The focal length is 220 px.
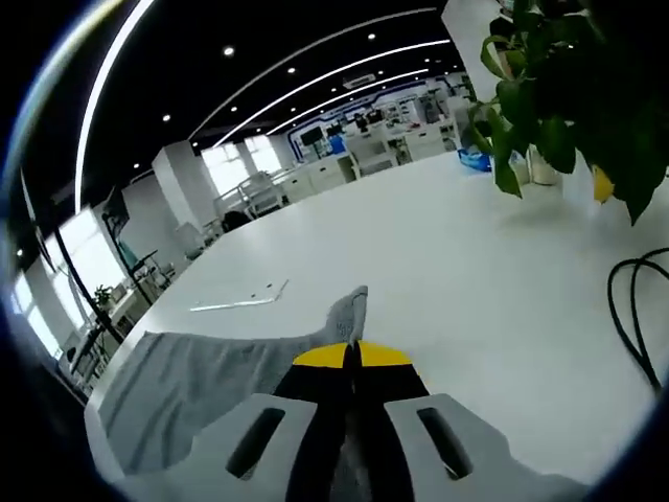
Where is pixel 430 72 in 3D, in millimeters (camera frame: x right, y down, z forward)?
(2346, -4752, 4458)

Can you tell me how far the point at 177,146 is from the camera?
320.8 cm

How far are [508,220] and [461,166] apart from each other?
1.067 ft

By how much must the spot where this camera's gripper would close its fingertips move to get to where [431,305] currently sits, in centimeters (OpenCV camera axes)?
(7.0, 0.5, 6.7)

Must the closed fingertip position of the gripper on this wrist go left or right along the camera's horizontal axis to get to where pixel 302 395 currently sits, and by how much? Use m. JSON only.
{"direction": "left", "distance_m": 0.026}

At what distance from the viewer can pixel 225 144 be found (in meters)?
5.040

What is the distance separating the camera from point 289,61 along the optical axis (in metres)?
2.995

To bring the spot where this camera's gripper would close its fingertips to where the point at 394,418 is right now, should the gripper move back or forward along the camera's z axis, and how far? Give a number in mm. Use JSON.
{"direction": "back", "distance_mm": 79}

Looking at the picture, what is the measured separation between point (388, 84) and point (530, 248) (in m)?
6.429

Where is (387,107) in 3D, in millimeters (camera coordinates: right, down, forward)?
(1097, -3605, 4995)

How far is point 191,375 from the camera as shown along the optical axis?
0.702 ft

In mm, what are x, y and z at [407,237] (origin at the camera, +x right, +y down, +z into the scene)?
(90, -8, 319)

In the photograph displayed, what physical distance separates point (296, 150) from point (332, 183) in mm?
3992

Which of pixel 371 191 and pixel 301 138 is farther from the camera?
pixel 301 138

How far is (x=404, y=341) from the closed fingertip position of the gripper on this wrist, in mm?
67

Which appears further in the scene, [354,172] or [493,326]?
[354,172]

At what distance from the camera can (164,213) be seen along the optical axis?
3599mm

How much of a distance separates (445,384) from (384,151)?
96.47 inches

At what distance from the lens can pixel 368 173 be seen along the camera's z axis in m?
2.394

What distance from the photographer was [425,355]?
0.503 feet

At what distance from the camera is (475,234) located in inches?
10.03

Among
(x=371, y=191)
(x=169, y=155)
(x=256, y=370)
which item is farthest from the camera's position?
(x=169, y=155)

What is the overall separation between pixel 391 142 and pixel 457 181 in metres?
2.079

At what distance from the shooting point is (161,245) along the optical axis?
341.7 centimetres

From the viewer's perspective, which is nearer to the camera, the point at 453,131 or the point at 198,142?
the point at 453,131

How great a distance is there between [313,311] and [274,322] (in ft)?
0.193

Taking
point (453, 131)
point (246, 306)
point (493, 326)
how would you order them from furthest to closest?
1. point (453, 131)
2. point (246, 306)
3. point (493, 326)
